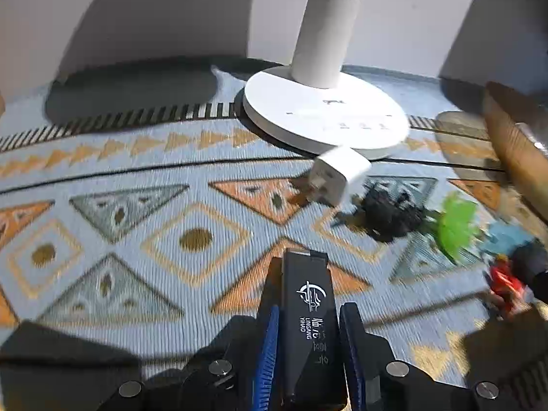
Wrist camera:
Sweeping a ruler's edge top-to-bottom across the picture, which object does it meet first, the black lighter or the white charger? the white charger
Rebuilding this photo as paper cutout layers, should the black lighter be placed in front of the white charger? yes
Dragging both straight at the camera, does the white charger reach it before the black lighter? no
